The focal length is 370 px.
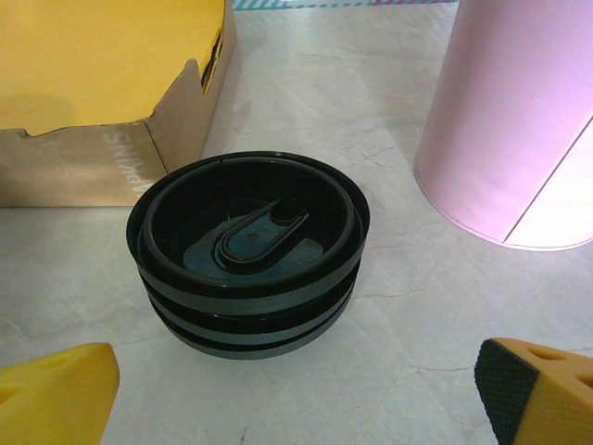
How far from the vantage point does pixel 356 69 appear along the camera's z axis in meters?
0.29

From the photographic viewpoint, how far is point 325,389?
0.474 ft

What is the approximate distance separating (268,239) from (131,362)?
0.261ft

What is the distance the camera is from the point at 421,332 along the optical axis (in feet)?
0.51

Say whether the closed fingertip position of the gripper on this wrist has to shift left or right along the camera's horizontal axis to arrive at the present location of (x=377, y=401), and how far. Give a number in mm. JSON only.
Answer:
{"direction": "right", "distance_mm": 32}

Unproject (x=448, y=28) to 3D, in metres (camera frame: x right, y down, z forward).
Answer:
(0.140, -0.175, 0.323)

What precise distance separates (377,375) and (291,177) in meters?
0.09

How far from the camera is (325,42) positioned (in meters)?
0.32

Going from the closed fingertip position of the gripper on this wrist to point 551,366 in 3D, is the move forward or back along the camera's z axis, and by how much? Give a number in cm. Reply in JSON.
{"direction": "back", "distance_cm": 2.1}

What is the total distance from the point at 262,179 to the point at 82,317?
0.350 ft

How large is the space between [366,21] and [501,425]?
0.35m

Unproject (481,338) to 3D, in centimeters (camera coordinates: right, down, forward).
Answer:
(8.0, 4.9, 15.3)

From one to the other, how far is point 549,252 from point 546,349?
118 mm

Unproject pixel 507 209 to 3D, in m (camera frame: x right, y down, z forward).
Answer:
(0.097, -0.006, 0.164)

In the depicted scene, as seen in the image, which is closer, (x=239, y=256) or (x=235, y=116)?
(x=239, y=256)

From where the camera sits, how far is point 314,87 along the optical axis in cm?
27.4

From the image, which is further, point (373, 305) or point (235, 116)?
point (235, 116)

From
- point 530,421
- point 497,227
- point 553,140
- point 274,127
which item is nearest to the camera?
point 530,421

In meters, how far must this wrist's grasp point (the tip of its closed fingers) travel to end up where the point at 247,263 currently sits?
0.06

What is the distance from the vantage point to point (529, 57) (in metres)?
0.12

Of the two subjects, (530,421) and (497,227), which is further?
(497,227)

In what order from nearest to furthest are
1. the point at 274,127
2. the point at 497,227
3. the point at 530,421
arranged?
1. the point at 530,421
2. the point at 497,227
3. the point at 274,127

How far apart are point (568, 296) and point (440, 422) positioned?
8.5 centimetres

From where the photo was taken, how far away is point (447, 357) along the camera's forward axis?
14.9cm

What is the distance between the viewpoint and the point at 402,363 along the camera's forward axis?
0.15 metres

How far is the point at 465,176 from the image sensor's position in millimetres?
169

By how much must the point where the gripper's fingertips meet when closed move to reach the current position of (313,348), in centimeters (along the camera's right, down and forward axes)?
(0.8, 1.8, 6.2)
